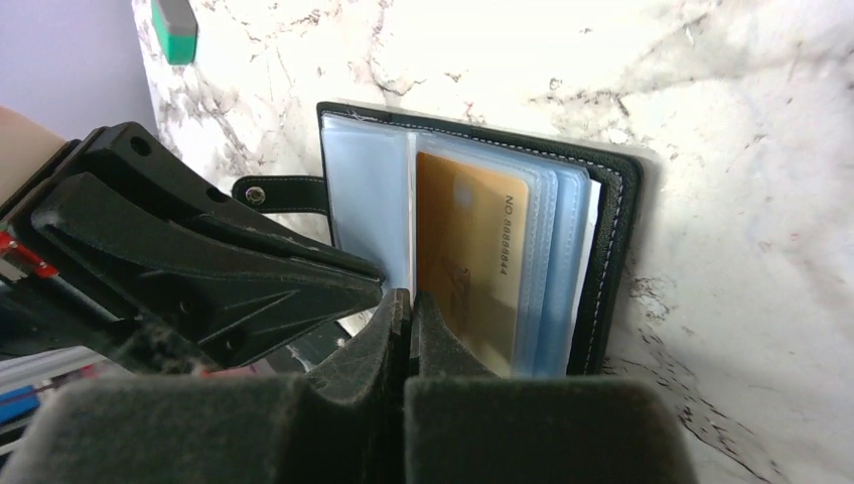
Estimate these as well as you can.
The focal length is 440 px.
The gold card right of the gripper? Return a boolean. true
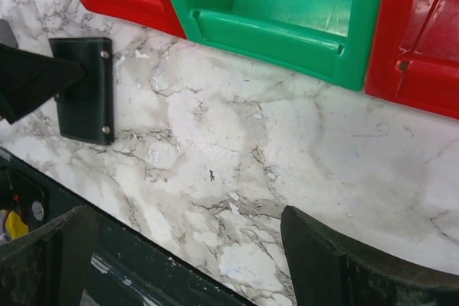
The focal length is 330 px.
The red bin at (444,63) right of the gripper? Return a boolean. true
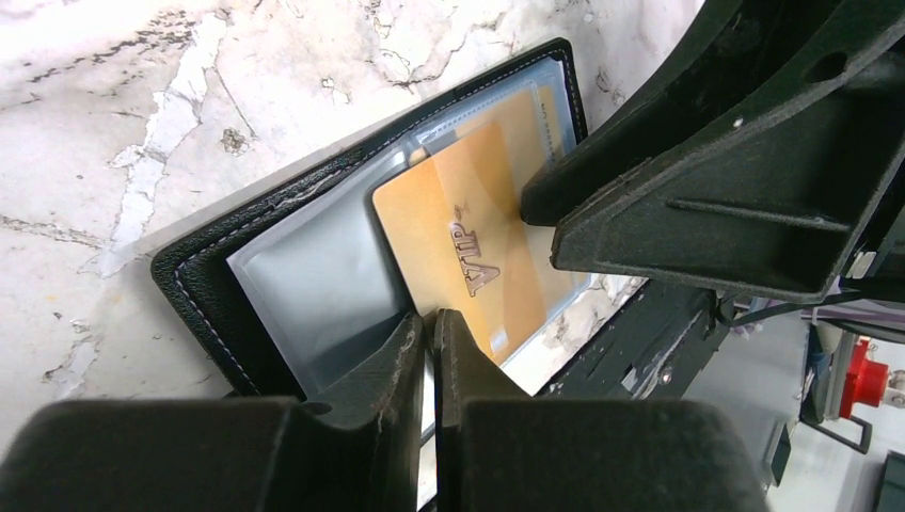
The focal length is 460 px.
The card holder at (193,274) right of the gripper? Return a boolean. false
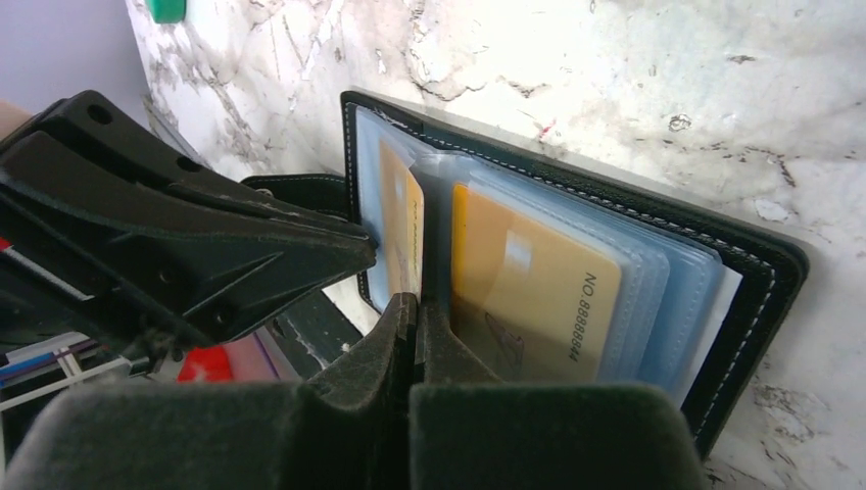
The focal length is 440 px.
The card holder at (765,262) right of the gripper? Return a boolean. true
